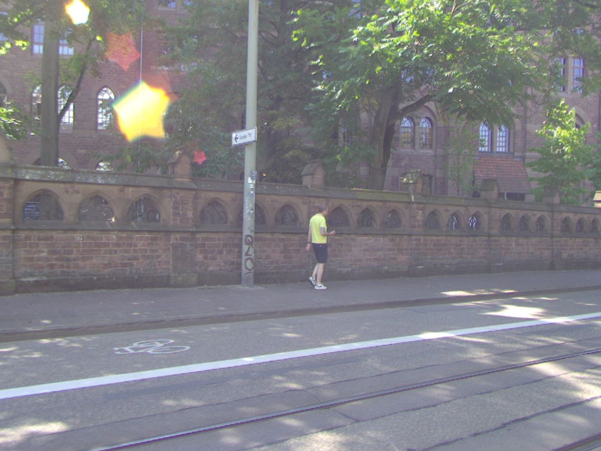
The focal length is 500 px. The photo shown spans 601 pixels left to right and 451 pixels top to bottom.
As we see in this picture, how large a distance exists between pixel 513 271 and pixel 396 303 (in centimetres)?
711

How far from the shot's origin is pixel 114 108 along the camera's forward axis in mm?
26845

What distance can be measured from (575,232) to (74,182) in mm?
17807

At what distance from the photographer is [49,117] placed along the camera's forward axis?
15.3 meters

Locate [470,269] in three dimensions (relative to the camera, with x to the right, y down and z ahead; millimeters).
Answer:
(5038, 1247, 15667)

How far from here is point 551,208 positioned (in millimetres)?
18573

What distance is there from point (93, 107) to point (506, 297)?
76.5 ft

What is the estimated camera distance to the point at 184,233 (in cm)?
1035

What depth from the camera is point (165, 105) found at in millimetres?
12488

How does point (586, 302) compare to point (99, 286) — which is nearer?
point (99, 286)

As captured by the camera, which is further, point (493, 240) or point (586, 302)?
point (493, 240)

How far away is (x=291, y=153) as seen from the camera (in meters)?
20.3

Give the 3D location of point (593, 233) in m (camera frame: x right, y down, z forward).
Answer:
(11.08, 0.30, 20.45)

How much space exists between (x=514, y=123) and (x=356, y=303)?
28358 mm

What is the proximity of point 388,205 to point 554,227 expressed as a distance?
8140mm

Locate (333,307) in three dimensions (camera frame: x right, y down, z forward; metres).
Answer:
(0.58, 1.43, 9.24)

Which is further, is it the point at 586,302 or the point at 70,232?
the point at 586,302

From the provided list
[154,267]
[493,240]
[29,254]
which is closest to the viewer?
[29,254]

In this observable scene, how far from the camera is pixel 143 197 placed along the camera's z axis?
394 inches

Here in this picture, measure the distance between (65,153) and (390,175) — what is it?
19426 mm

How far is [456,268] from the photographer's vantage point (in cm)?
1567

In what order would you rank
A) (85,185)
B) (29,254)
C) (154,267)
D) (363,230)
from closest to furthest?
1. (29,254)
2. (85,185)
3. (154,267)
4. (363,230)

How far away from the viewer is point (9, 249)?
8.40m
